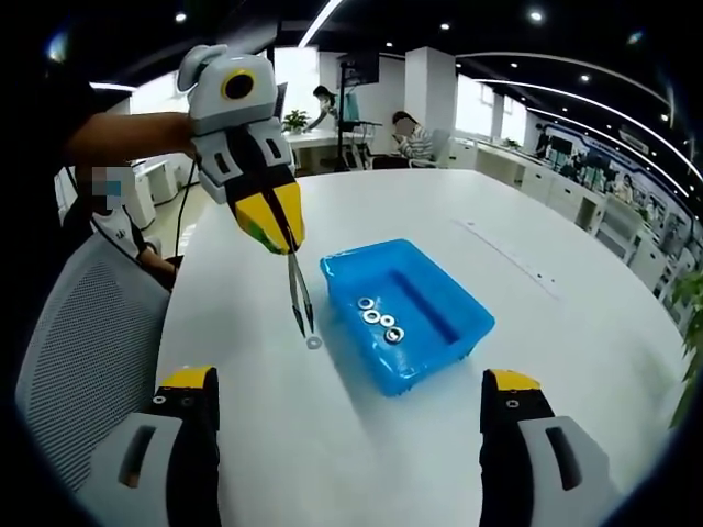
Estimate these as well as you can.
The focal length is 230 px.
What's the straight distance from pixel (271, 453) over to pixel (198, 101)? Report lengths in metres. Approx. 0.286m.
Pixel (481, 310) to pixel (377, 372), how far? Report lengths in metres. Approx. 0.117m.
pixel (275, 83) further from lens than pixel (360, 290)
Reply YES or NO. NO.
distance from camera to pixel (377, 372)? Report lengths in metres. Approx. 0.184m.
